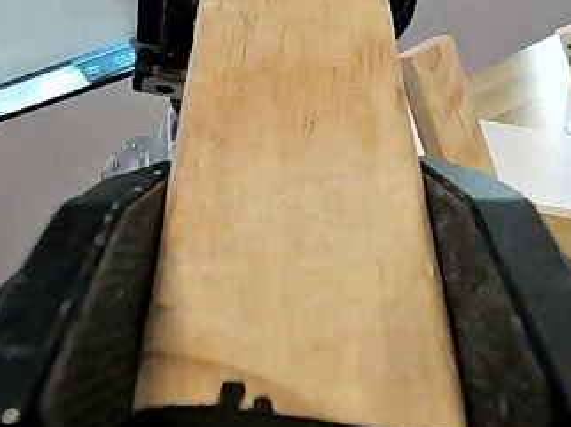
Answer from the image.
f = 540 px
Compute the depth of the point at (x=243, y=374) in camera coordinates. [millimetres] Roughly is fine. 72 mm
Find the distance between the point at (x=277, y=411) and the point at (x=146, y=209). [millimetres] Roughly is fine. 34 mm
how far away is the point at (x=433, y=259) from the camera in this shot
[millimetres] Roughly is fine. 80 mm
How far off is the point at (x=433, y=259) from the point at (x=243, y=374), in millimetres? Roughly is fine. 32 mm
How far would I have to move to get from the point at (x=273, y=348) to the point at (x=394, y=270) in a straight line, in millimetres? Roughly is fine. 20 mm
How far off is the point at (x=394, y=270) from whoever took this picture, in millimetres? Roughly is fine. 79 mm
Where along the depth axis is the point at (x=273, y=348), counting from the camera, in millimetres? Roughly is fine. 74 mm
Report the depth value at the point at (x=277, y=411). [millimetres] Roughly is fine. 70 mm
